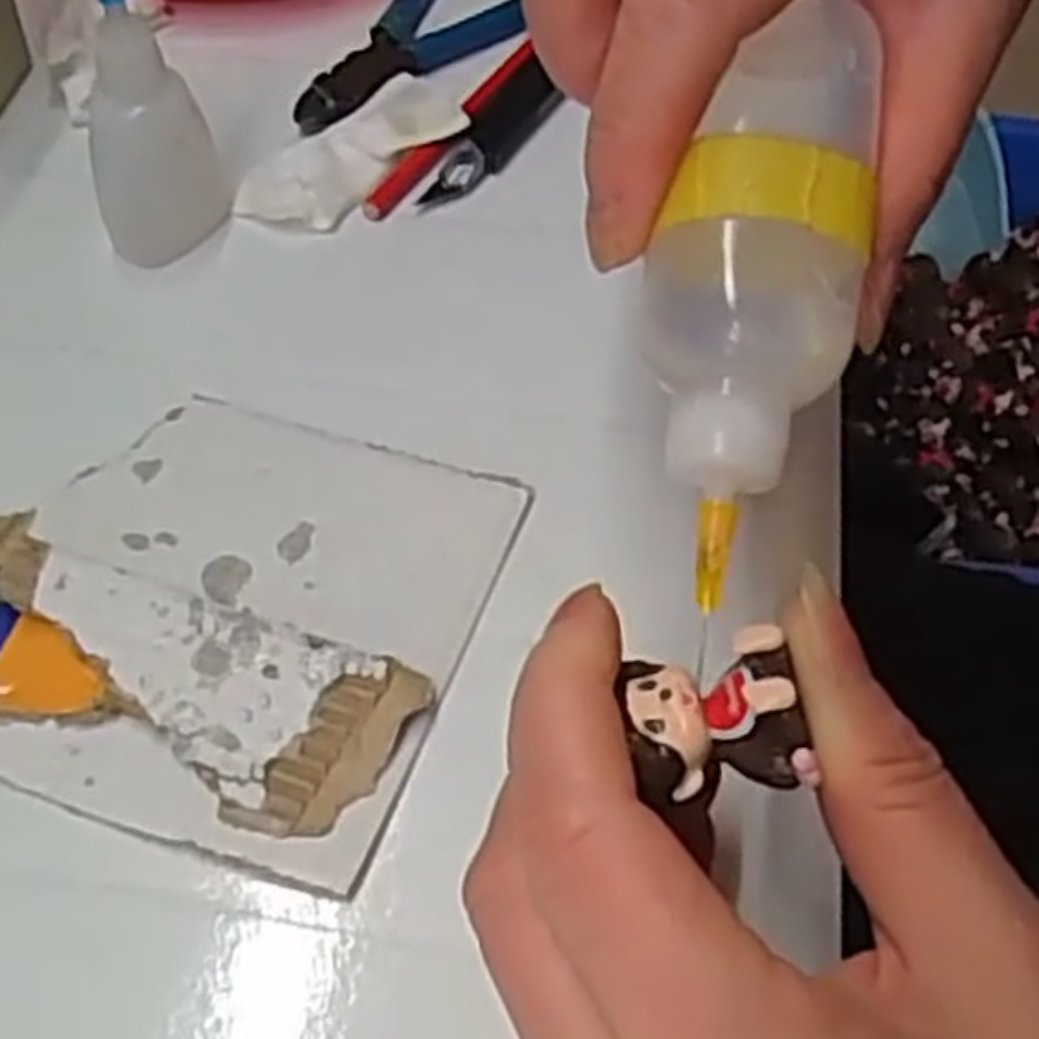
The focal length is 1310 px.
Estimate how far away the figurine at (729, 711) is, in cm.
20.5
